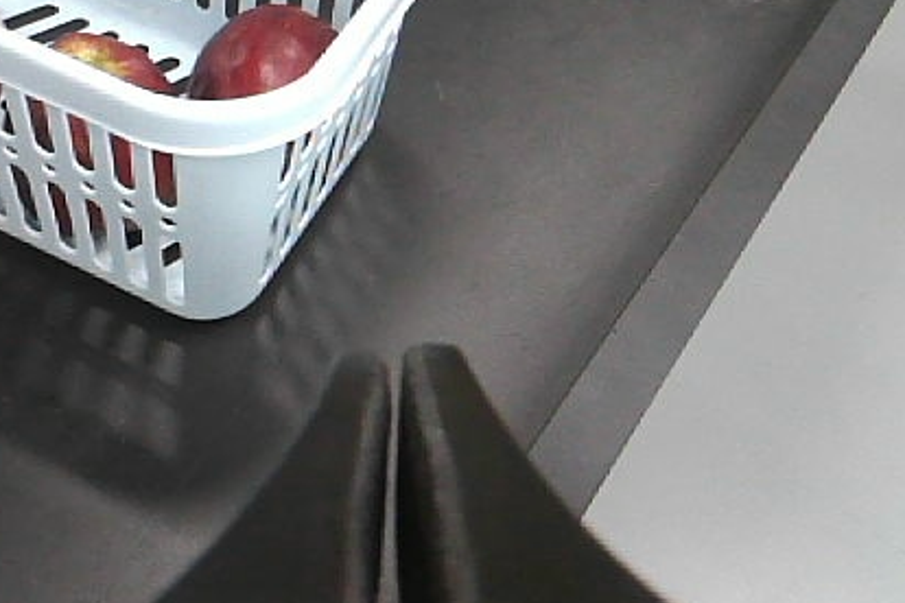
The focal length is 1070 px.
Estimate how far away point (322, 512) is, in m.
0.082
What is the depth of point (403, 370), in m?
0.108
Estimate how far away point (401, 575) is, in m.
0.105
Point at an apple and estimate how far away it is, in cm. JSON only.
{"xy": [269, 44], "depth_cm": 44.9}
